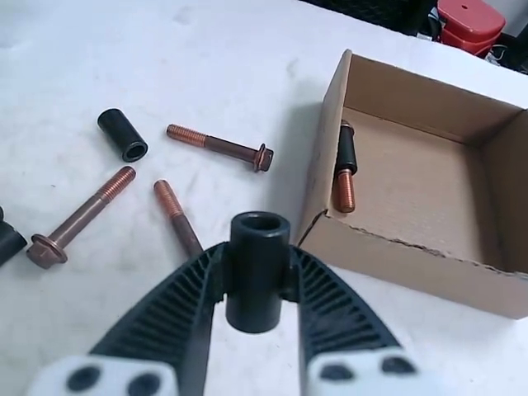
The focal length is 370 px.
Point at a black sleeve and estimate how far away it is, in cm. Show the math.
Position in the image: (258, 276)
Edge pixels: (254, 211), (265, 331)
Size in the image = sqrt((265 - 254)^2 + (331 - 211)^2) = 121 px
Actual size: about 4.3 cm
Distance from the camera = focal length * actual size / size in the image = 370 * 4.3 / 121 = 13.1 cm
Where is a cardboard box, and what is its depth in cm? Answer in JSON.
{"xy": [395, 256], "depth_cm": 20.6}
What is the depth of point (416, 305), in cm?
22.9
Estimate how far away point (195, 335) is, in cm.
9.0
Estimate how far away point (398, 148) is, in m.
0.304
